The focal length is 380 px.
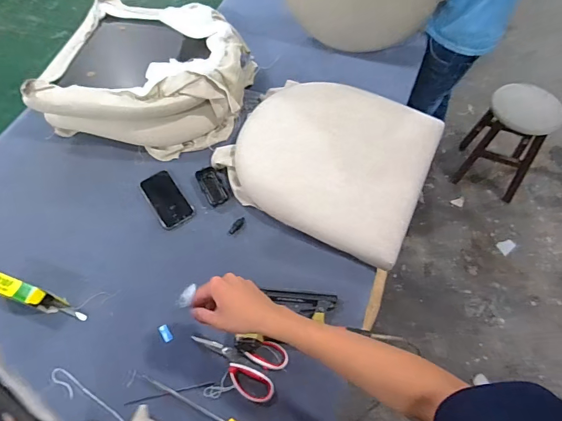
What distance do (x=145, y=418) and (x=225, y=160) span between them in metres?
0.572

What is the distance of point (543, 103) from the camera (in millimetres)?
1468

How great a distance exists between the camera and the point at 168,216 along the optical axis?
0.900 m

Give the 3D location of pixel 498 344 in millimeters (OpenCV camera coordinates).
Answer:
(811, 499, 1423)

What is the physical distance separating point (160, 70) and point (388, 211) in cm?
63.7

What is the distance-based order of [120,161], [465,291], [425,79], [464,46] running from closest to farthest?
[120,161], [464,46], [425,79], [465,291]

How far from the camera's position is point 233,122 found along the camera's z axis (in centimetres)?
104.9

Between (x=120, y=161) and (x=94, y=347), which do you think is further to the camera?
(x=120, y=161)

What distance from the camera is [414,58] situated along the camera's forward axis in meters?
1.259

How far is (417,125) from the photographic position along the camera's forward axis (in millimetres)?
885

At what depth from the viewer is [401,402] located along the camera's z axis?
436 millimetres

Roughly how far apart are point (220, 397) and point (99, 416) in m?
0.216

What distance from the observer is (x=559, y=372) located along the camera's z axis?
1.347m

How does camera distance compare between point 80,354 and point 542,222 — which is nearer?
point 80,354

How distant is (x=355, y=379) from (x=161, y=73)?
0.788m

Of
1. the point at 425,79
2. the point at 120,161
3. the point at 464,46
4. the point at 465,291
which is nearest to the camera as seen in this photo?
the point at 120,161

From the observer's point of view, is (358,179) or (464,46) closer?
(358,179)

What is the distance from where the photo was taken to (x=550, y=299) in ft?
5.028

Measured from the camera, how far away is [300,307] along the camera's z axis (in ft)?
2.530

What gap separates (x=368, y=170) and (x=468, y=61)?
74.9 centimetres

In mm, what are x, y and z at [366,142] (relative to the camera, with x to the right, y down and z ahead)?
(196, -156, 873)

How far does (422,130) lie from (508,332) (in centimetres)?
101.4

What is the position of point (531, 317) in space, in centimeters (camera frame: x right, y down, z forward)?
(97.8, 41.9, 148.6)
